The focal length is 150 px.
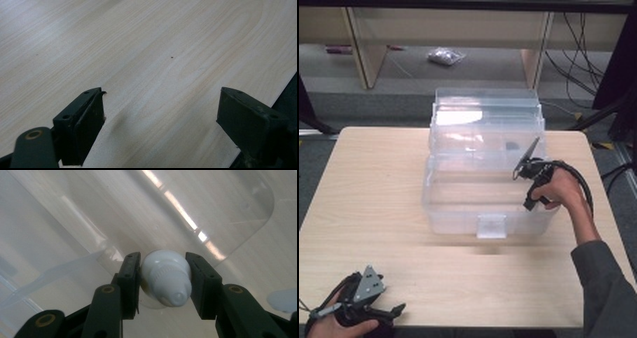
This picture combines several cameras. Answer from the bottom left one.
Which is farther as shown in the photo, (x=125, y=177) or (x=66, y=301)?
(x=66, y=301)

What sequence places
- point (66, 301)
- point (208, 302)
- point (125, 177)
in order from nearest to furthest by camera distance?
point (208, 302) < point (125, 177) < point (66, 301)

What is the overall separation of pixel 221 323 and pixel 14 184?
0.693 feet

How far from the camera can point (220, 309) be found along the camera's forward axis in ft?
0.231

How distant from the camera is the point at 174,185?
149mm

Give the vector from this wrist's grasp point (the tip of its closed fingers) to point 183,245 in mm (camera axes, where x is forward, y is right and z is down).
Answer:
(48, 28, -17)

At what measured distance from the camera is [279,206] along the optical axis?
151mm

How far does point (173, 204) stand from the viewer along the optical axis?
15.2 centimetres

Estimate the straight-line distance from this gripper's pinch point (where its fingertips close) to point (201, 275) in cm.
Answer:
4.0

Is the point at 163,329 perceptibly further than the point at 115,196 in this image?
Yes

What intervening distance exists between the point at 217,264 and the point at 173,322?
3.25 inches

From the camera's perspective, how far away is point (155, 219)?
155 mm

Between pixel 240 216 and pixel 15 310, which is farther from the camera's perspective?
pixel 15 310

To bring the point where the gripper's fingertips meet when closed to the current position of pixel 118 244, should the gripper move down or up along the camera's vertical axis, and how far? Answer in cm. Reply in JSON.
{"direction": "up", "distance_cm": 1.9}

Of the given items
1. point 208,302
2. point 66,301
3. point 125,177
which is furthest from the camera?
point 66,301

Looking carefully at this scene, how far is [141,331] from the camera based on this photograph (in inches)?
7.07

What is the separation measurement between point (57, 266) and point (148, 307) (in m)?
0.111

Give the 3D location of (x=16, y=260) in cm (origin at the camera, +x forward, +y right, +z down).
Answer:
(16.5, -14.4, 0.7)

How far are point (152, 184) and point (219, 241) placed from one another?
90 mm

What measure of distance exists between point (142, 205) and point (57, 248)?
10.2 cm

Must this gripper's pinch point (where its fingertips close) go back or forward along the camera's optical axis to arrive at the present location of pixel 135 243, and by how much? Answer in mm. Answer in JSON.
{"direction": "forward", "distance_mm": 48}

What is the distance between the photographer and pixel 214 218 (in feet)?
0.506

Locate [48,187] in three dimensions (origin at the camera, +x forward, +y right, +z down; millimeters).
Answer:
(151, -100, -67)

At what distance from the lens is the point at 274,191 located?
148 millimetres

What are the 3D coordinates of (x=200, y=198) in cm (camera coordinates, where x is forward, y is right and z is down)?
(15.1, 5.3, -5.6)

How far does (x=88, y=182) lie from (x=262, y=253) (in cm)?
19.4

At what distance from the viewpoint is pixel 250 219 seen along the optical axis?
0.154m
